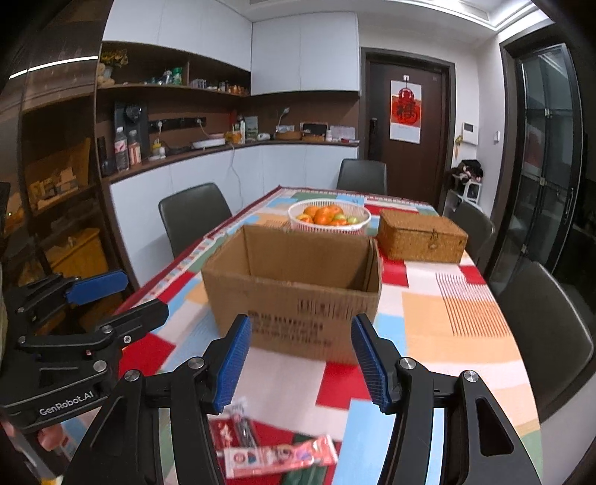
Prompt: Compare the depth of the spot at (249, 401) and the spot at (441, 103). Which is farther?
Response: The spot at (441, 103).

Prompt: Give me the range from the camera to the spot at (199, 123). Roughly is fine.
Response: 161 cm.

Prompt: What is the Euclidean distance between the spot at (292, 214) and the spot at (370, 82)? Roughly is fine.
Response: 212 cm.

